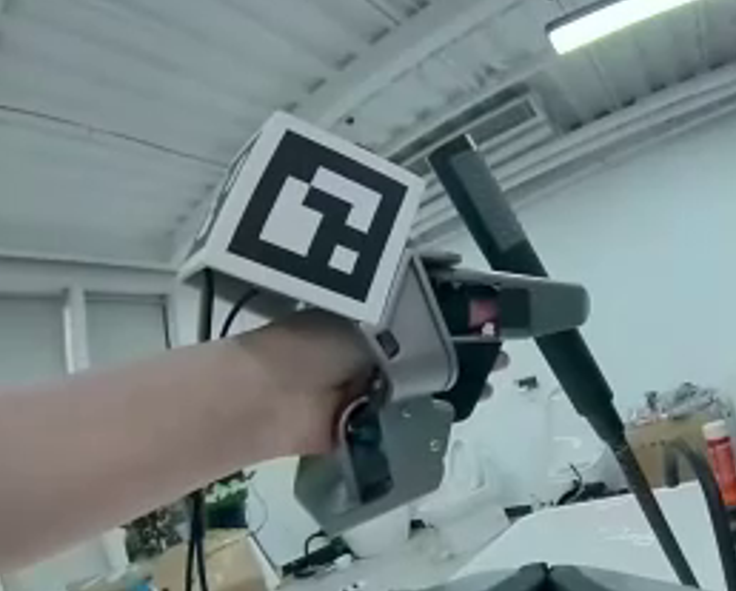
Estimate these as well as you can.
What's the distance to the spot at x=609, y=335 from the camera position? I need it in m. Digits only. 3.82
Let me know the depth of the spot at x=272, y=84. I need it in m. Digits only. 3.54
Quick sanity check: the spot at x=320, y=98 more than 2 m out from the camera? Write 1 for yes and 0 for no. 1
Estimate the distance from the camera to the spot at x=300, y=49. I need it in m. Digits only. 3.22
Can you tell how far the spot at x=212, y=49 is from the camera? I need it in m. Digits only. 3.10
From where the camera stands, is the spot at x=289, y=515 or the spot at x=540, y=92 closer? spot at x=540, y=92
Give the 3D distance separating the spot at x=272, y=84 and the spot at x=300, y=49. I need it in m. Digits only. 0.43
